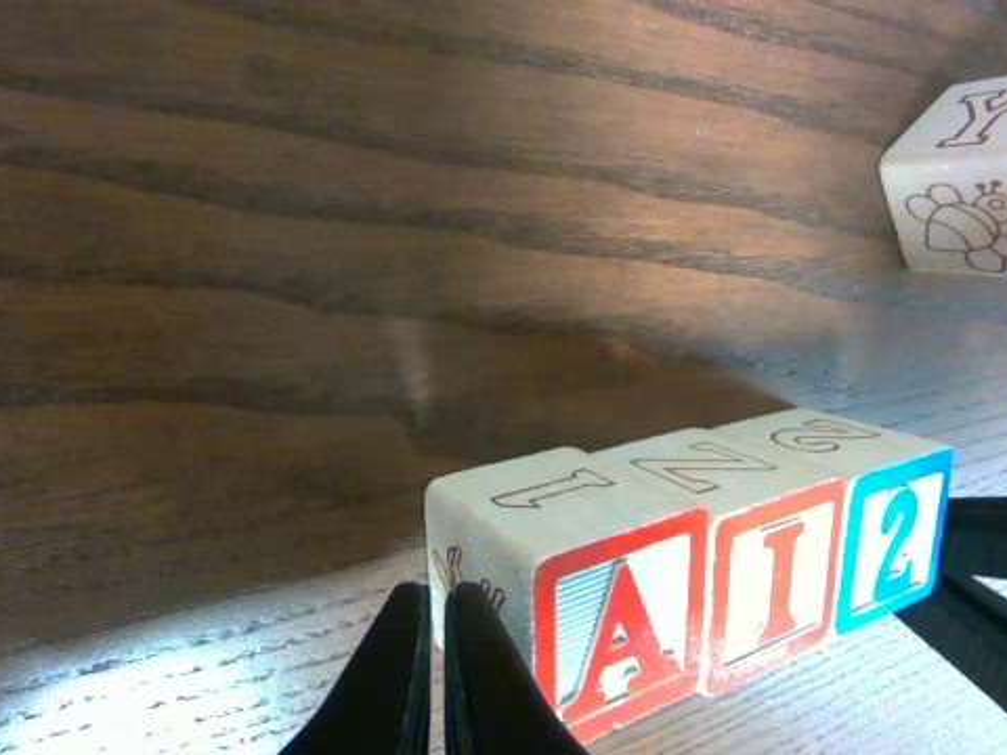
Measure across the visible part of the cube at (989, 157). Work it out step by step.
Actual span ≈ 4.0 cm
Edge pixels: (989, 80), (989, 273)
Apparent span = 273 - 80 = 193 px
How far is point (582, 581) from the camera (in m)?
0.085
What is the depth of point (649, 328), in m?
0.122
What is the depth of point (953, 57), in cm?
14.6
